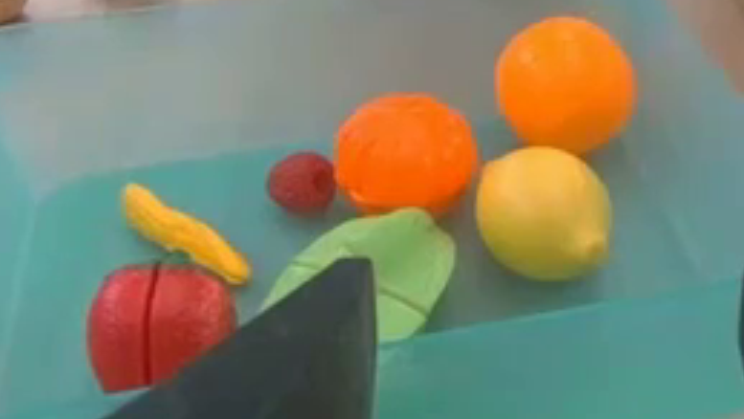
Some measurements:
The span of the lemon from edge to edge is 4.3 centimeters.
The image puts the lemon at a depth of 29.8 centimeters.
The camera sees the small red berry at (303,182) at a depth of 34.4 centimeters.
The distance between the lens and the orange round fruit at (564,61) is 34.3 centimeters.
